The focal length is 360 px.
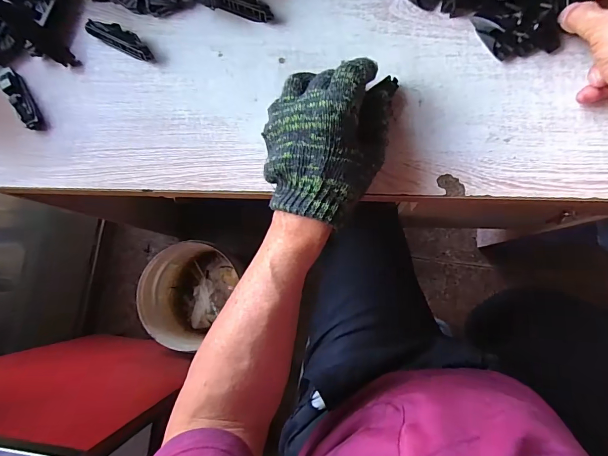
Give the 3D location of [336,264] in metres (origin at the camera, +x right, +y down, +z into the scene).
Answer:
(0.053, 0.058, 0.580)

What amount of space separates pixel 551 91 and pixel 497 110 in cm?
5.3

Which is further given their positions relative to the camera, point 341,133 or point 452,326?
point 452,326

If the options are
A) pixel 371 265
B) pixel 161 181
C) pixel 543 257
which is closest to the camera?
pixel 161 181

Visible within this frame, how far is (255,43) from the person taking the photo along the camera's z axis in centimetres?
38.0

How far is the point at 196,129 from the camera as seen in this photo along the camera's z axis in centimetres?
37.4

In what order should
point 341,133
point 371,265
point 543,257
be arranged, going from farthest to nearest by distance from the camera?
point 543,257 → point 371,265 → point 341,133

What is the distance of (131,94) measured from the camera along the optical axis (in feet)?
1.269

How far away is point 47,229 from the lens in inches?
46.67

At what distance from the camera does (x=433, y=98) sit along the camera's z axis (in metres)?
0.352

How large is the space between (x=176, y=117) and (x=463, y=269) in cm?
92.0

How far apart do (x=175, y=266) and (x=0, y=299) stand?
469 mm

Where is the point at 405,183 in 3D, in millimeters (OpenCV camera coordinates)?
(97, -43, 345)

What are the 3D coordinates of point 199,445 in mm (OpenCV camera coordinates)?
(-83, 173, 290)

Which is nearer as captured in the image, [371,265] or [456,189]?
[456,189]

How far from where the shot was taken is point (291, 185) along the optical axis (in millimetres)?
305

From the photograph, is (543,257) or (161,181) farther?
(543,257)

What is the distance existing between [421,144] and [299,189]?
5.29 inches

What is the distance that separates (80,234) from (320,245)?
4.099 ft

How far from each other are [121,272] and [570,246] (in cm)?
123.2

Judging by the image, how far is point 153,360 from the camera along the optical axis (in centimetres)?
90.3

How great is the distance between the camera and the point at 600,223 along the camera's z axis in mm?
613

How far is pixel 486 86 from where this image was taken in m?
0.348
